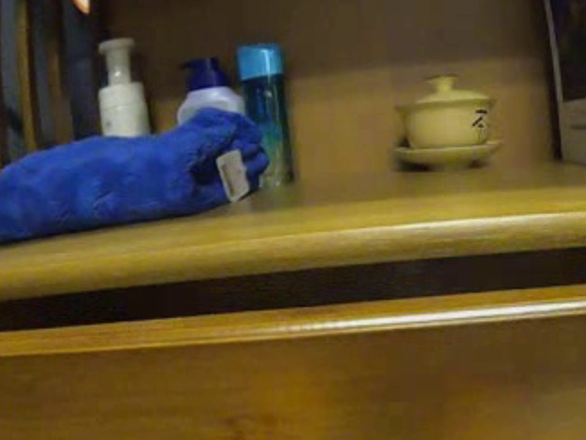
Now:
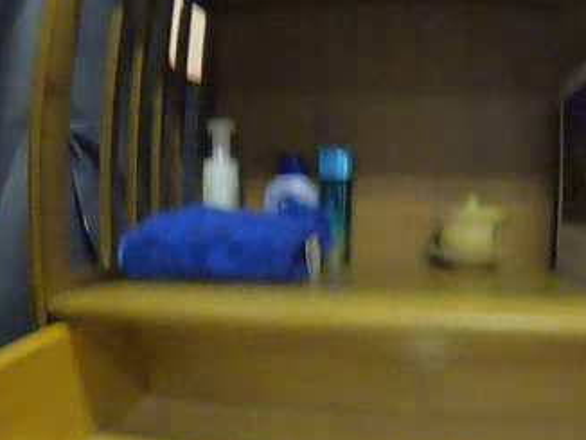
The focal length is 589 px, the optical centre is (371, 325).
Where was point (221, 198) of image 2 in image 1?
[126, 129]
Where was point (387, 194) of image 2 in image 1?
[333, 95]
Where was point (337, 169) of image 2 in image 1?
[261, 69]
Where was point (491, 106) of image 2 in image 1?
out of view
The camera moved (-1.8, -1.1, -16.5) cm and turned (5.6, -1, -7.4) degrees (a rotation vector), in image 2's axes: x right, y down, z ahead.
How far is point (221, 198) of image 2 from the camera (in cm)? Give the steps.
Same point in image 1: (126, 129)
Lens distortion: too large to triangulate
Depth by eye ≈ 69.1 cm
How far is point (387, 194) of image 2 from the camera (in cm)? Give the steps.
Same point in image 1: (333, 95)
Lens distortion: too large to triangulate
Depth by eye ≈ 71.5 cm
